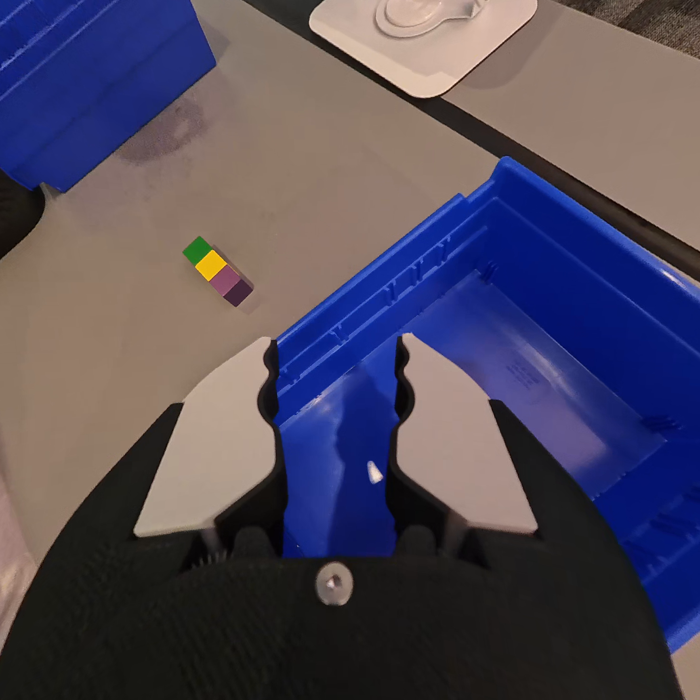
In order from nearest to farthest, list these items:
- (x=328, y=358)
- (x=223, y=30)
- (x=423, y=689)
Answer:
1. (x=423, y=689)
2. (x=328, y=358)
3. (x=223, y=30)

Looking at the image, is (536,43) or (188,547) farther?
(536,43)

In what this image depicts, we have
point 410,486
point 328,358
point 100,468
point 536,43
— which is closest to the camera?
point 410,486

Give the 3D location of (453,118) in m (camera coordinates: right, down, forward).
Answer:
(0.104, -0.234, 0.339)

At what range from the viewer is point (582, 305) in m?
0.218

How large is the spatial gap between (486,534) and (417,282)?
20.1cm

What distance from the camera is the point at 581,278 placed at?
206mm

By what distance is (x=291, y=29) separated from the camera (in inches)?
16.57

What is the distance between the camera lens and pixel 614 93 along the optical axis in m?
0.315

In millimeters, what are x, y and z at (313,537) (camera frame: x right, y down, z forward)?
(-30, 149, 254)

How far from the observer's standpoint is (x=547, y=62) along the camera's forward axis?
0.337 metres

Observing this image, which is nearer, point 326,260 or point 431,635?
point 431,635

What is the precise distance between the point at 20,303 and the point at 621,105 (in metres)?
0.670

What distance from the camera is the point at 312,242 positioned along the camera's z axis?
33.0 cm

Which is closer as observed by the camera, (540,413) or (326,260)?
(540,413)

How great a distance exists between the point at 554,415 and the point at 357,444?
5.95 inches

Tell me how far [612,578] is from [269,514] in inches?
2.55

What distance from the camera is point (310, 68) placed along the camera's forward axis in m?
0.396

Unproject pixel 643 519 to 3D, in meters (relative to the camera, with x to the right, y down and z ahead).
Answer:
(0.163, 0.095, 0.186)

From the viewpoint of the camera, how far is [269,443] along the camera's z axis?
79 millimetres

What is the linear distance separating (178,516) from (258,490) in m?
0.016

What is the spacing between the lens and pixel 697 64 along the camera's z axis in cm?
30.8

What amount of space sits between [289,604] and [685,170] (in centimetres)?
41.5
